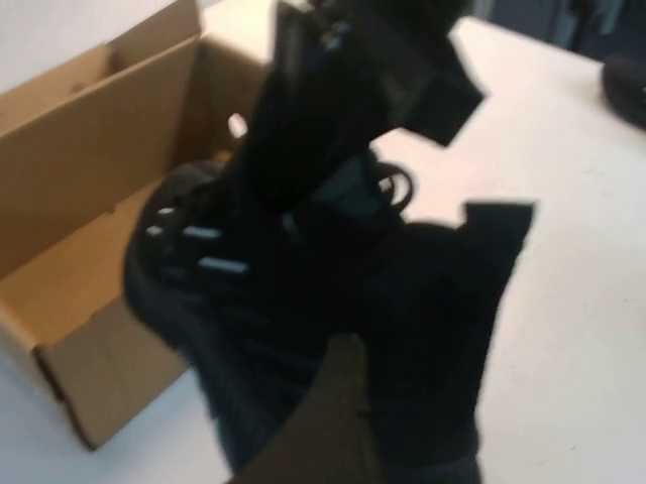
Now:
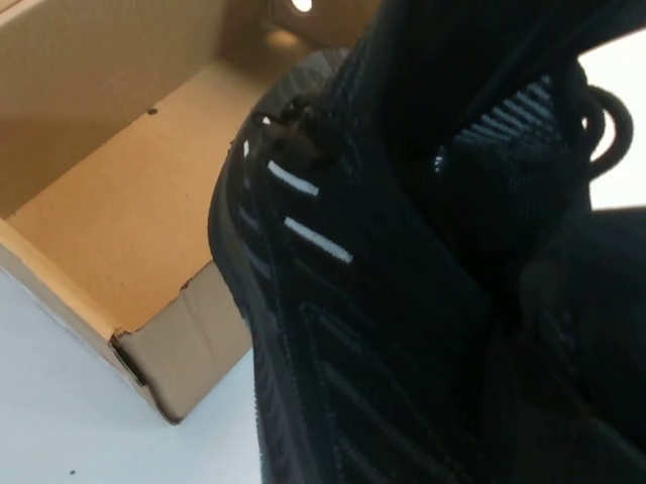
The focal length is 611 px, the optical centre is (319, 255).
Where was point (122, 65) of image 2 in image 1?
[87, 173]
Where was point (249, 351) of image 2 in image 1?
[162, 395]
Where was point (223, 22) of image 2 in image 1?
[175, 145]
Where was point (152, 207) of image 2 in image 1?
[100, 283]
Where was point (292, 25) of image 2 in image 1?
[232, 146]
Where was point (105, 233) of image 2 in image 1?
[58, 302]
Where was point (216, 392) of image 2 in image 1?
[130, 427]
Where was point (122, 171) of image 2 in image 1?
[80, 256]
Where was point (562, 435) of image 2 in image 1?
on the gripper
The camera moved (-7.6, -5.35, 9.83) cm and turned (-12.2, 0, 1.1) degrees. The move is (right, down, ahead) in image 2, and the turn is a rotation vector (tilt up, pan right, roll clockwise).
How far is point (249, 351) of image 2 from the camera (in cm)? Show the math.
Same point in image 1: (162, 395)
Lens distortion: small
Corrected for the turn = (162, 395) rotated by (12.2, 0, -1.1) degrees = (167, 265)
Parallax in y = 265 − 351 = -86 px
Pixels from centre = 265 − 255 = 10 px
Depth = (focal length × move down − pixels from centre × move ahead) / parallax = (611 × (-5.35) − 10 × 9.83) / (-86) = (-3268.85 − 98.3) / (-86) = -3367.15 / (-86) = 39.2 cm
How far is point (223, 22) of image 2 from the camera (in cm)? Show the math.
Same point in image 1: (175, 145)
Lens distortion: small
Corrected for the turn = (175, 145) rotated by (12.2, 0, -1.1) degrees = (162, 6)
Parallax in x = 162 − 223 = -61 px
Pixels from centre = 162 − 319 = -157 px
Depth = (focal length × move right − pixels from centre × move ahead) / parallax = (611 × (-7.6) − (-157) × 9.83) / (-61) = (-4643.6 − (-1543.31)) / (-61) = -3100.29 / (-61) = 50.8 cm
